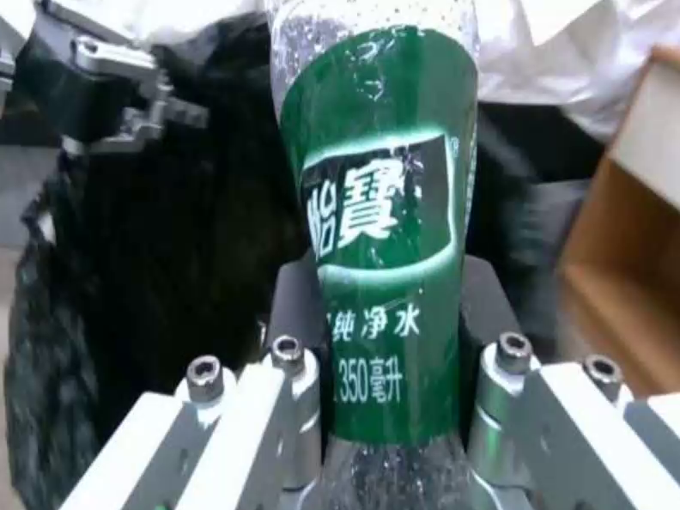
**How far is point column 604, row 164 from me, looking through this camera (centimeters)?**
85 centimeters

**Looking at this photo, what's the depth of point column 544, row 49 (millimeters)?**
678 millimeters

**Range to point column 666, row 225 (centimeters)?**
95 centimeters

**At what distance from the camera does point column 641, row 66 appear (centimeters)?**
77 centimeters

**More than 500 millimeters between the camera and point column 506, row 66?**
yes

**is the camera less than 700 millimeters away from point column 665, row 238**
no

